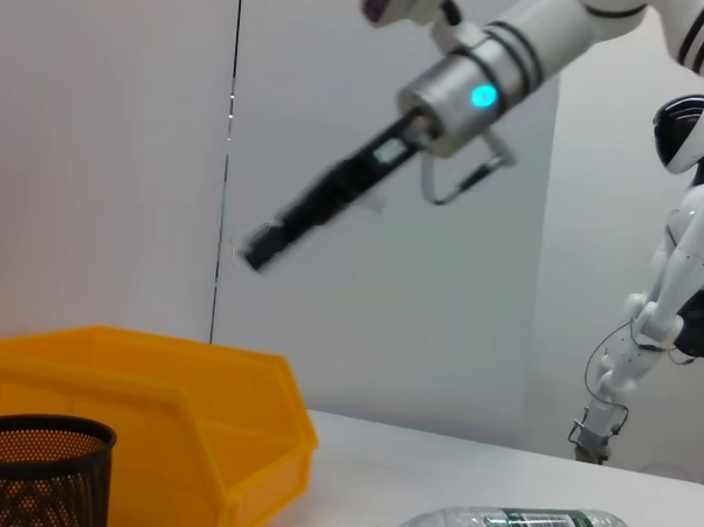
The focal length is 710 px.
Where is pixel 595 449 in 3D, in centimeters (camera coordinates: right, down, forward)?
(59.4, 45.5, 176.7)

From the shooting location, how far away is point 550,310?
6.936ft

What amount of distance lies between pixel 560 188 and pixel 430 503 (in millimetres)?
1658

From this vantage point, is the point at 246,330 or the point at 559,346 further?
the point at 559,346

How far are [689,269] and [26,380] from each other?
150.8 cm

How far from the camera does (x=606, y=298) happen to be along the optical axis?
82.11 inches

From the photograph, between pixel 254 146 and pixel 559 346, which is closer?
pixel 254 146

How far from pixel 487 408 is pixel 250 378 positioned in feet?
1.242

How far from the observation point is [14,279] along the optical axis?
58.0 cm

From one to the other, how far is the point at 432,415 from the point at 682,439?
1.564 meters

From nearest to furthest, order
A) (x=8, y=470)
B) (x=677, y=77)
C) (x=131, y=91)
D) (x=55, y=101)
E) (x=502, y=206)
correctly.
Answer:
(x=8, y=470), (x=55, y=101), (x=131, y=91), (x=502, y=206), (x=677, y=77)

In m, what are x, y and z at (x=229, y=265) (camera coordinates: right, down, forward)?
(-0.155, 0.003, 0.900)

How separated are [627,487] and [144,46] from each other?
638 millimetres

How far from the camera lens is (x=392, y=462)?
0.693m

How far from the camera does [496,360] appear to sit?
2.740 feet

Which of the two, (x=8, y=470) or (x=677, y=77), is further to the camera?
(x=677, y=77)

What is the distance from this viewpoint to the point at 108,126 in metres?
0.675

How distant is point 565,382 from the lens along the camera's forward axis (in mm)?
2117

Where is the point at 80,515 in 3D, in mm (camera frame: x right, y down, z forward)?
(-132, 123, 346)

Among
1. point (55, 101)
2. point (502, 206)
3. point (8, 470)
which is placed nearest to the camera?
point (8, 470)

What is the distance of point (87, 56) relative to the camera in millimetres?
637

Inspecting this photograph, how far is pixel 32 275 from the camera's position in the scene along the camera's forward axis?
1.962ft

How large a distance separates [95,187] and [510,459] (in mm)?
490
